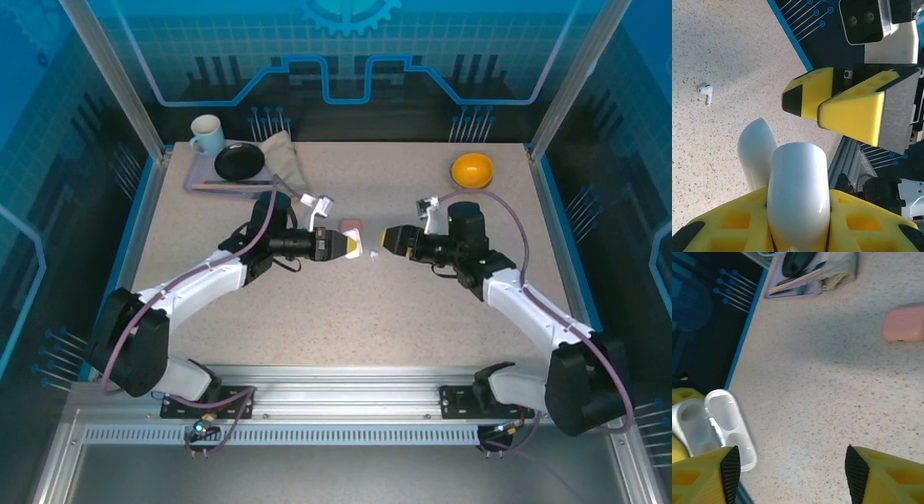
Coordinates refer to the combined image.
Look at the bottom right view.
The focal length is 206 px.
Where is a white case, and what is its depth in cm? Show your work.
Location: (709, 430)
Edge pixels: (686, 447), (744, 424)
Apparent span = √((744 - 686)² + (447 - 424)²) = 62 px
Actual span ≈ 3.8 cm
Depth = focal length · actual span / apparent span = 206 · 3.8 / 62 = 12.6 cm
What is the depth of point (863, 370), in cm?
30.3
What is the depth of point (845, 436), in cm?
29.6
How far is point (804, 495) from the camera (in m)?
0.322
